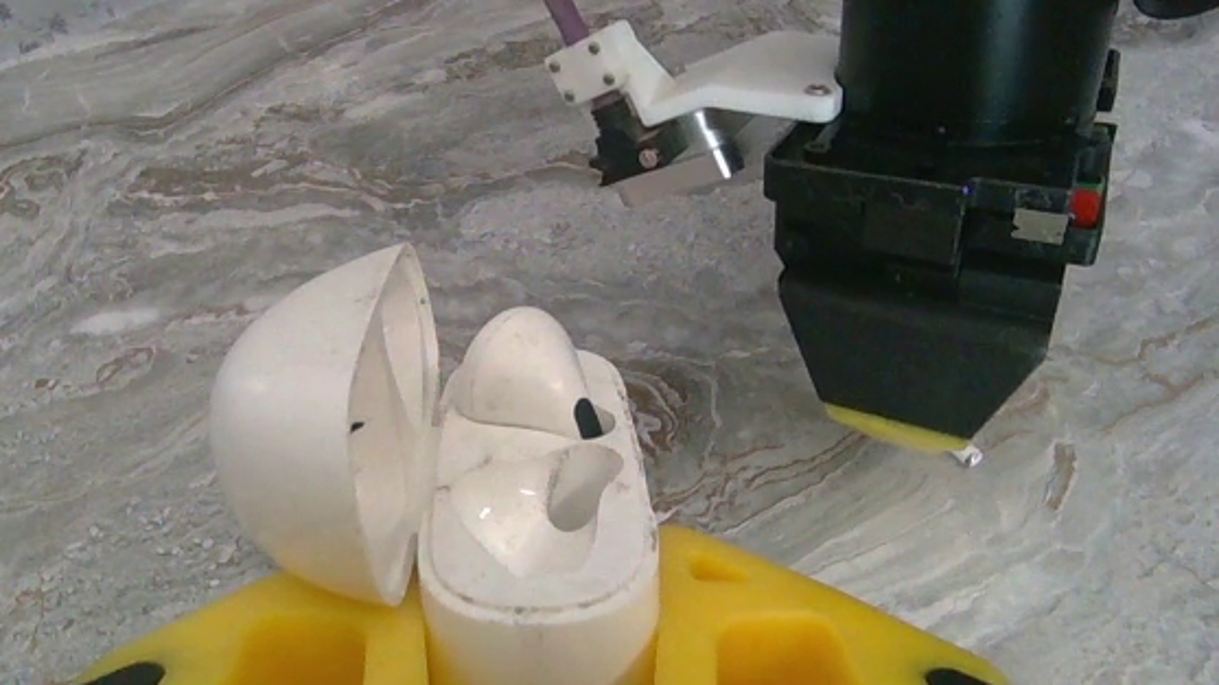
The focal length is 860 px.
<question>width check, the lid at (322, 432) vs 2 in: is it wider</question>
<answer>no</answer>
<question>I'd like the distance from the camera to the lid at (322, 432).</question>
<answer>6.3 cm</answer>
